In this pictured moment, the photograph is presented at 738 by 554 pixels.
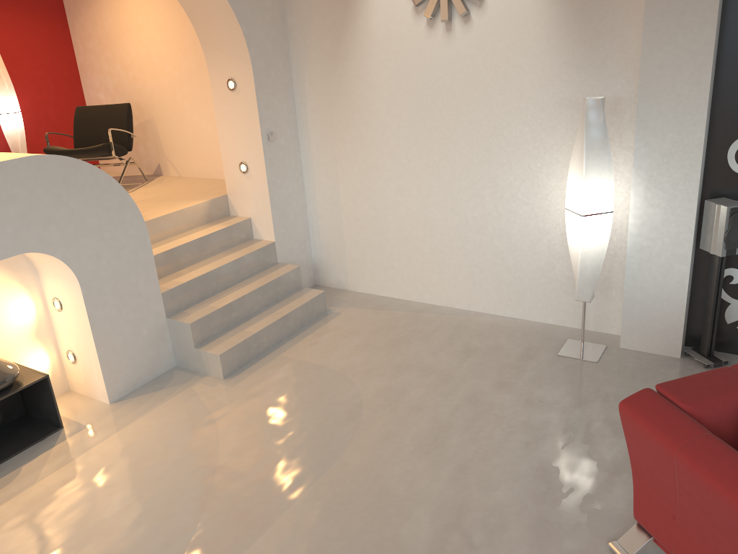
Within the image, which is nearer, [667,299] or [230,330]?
[667,299]

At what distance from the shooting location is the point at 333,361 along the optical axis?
476cm

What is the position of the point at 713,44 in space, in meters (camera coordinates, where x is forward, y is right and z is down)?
(3.72, 2.01, -1.35)

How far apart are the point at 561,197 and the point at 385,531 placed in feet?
9.09

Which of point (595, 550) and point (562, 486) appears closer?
point (595, 550)

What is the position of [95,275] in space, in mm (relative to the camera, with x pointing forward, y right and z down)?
(4198, -1796, -7)

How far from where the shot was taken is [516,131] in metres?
4.71

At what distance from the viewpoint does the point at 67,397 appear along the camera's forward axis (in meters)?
4.56

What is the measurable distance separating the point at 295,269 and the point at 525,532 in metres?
3.18

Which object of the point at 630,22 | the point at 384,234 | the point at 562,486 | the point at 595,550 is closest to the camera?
the point at 595,550

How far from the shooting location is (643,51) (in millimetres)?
3920

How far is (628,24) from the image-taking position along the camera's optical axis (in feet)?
13.4

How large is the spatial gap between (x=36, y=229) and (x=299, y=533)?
2354 mm

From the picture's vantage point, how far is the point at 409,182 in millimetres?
5338

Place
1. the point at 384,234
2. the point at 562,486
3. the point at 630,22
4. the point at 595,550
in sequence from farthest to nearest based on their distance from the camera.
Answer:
the point at 384,234 → the point at 630,22 → the point at 562,486 → the point at 595,550

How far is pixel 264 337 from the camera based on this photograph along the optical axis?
195 inches

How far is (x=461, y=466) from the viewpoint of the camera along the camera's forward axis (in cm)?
351

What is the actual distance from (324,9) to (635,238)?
3.03 metres

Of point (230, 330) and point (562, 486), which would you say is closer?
point (562, 486)

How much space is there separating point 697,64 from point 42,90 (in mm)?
6226

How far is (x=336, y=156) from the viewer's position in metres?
5.64

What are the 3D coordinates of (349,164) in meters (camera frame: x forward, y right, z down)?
(5.60, -0.17, -0.98)

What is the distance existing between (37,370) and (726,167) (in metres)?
4.59
